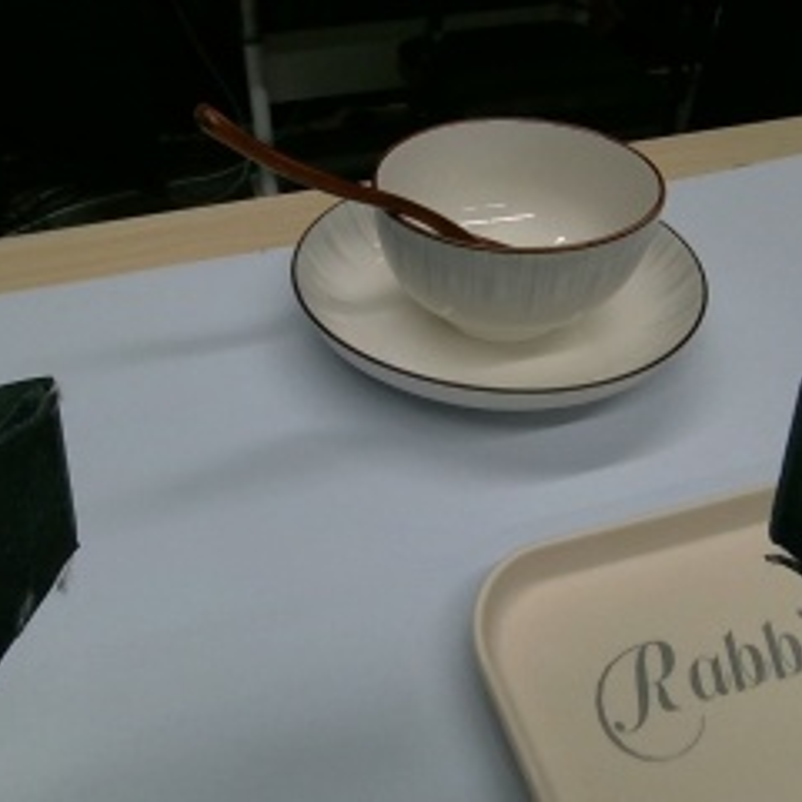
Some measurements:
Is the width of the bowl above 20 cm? No
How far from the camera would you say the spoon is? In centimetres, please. ~24.2 cm
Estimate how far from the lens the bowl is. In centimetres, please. ~32.9 cm
